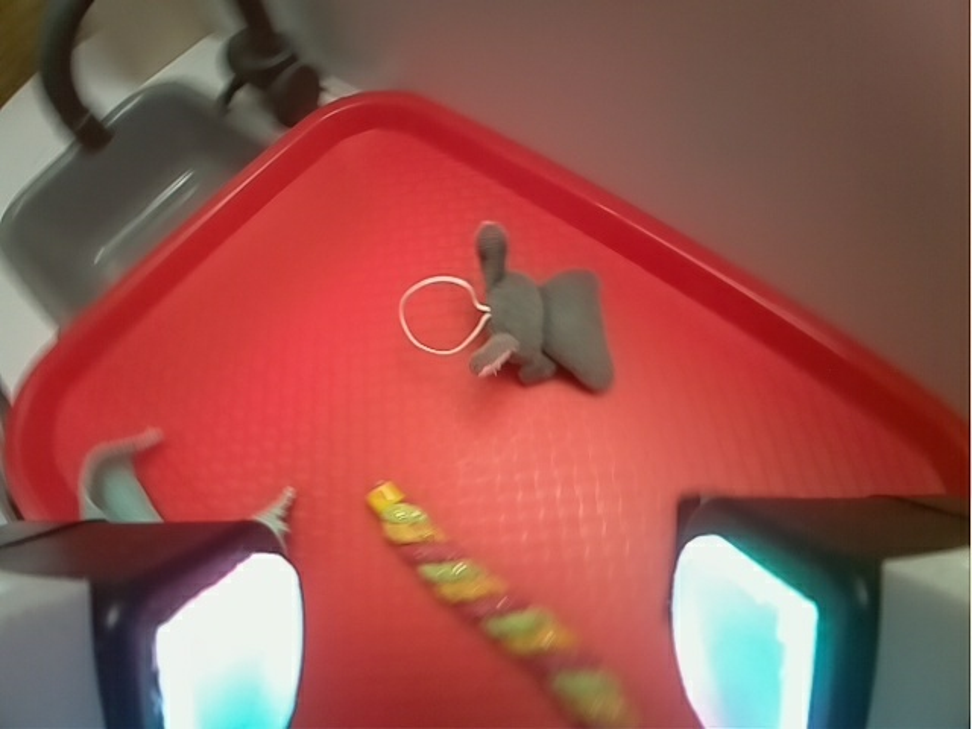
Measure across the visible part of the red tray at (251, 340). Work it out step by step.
Physical span ≈ 28.0 cm
Opposite edges: (302, 685), (661, 225)
Apparent span = √((661 − 302)² + (685 − 225)²) = 584 px
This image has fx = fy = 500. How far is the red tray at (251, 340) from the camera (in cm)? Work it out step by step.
Depth = focal length × physical span / apparent span = 500 × 28.0 / 584 = 24.0 cm
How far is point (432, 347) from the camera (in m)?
0.26
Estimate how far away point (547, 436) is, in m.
0.24
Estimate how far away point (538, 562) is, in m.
0.22
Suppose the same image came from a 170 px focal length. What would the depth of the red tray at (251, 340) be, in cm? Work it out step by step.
Depth = focal length × physical span / apparent span = 170 × 28.0 / 584 = 8.2 cm
